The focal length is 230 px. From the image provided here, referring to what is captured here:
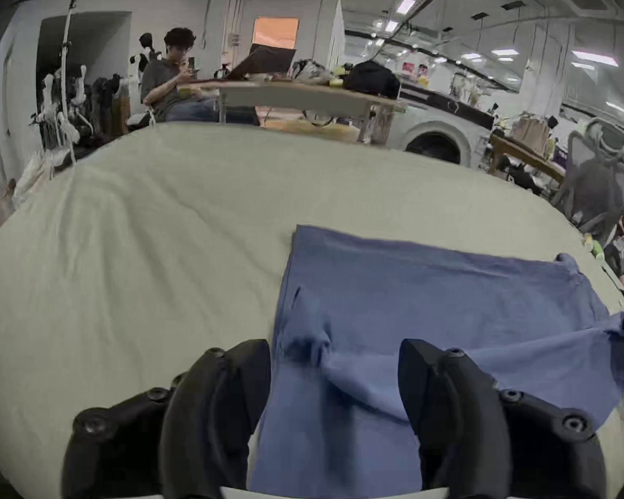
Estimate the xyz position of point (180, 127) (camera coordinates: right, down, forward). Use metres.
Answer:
(-0.512, -0.455, 0.700)

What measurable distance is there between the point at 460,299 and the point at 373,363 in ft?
0.453

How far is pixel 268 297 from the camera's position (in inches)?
8.42

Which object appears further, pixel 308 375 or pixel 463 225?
pixel 463 225

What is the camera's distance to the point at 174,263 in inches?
8.89

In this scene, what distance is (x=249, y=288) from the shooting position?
219 mm

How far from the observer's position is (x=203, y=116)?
3.398ft

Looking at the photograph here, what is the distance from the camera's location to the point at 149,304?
184 mm

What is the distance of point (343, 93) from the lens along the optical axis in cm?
75.4

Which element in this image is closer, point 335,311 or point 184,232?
point 335,311

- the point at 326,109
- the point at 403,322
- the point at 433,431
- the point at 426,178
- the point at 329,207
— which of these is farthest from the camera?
the point at 326,109

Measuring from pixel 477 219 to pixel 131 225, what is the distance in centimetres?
63.0

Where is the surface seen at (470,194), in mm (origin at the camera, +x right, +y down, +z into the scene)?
(438, -151, 520)

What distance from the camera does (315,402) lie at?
144 millimetres

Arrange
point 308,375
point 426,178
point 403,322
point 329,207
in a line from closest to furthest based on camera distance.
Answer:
point 308,375 → point 403,322 → point 329,207 → point 426,178

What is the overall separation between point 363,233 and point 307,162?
0.277 m

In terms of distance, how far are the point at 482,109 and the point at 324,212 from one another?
4.118ft

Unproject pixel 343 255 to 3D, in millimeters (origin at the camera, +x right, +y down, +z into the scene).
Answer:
(36, 7, 260)

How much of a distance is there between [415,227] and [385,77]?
35.19 inches

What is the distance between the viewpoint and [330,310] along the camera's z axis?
20.5 cm

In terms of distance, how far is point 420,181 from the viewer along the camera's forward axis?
20.77 inches

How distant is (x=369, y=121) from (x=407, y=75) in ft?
1.250

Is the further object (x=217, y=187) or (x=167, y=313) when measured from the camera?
(x=217, y=187)
